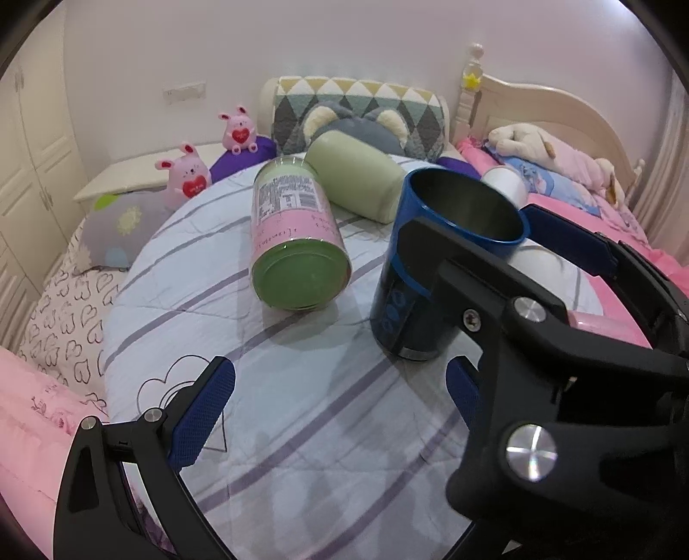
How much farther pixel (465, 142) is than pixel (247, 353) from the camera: 0.831 m.
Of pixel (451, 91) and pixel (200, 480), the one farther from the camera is pixel (451, 91).
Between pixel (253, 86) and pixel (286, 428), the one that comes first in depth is pixel (286, 428).
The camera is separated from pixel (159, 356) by 0.149 m.
